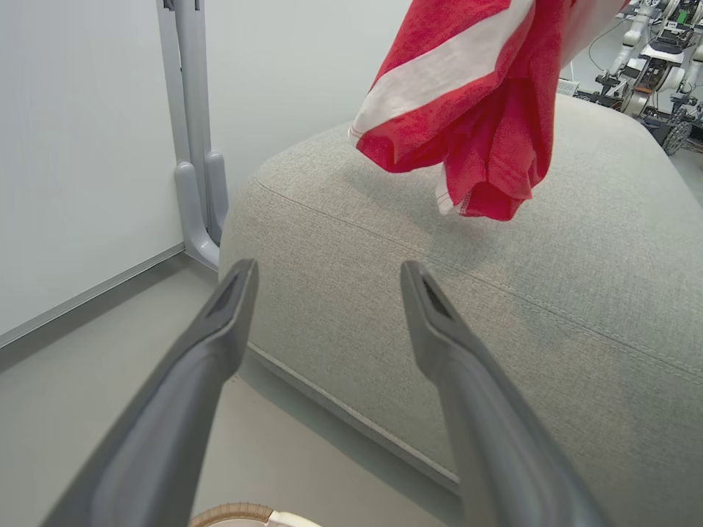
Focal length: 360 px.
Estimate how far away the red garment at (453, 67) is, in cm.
27.7
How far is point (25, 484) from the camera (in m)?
0.414
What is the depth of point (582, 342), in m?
0.272
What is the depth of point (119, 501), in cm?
5.4
